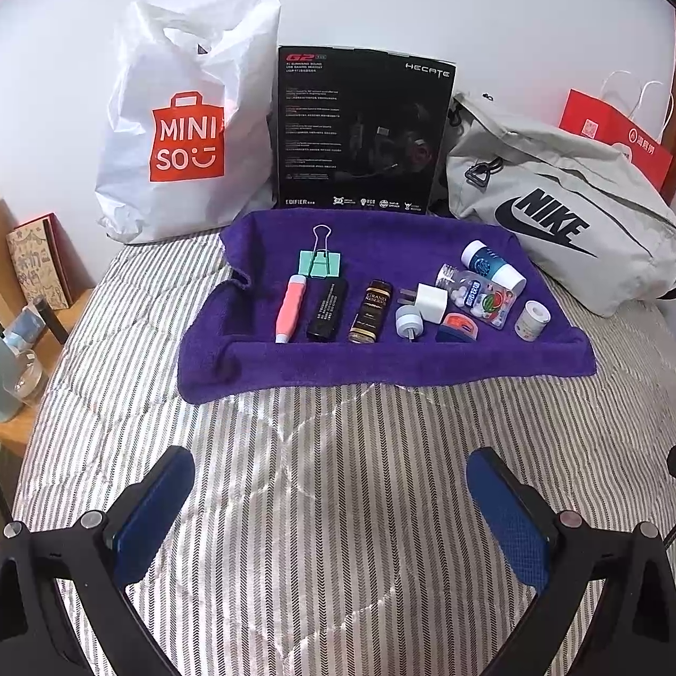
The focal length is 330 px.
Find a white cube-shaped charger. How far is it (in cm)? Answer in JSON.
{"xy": [429, 300], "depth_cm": 28.0}
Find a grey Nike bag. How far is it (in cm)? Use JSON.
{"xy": [565, 219], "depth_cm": 30.0}
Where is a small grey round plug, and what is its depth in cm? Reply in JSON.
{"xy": [408, 322], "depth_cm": 26.9}
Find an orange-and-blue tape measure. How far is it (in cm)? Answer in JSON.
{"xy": [458, 326], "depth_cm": 27.0}
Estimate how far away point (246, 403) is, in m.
0.244
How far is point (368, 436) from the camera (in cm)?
23.3
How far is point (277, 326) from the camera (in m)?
0.273
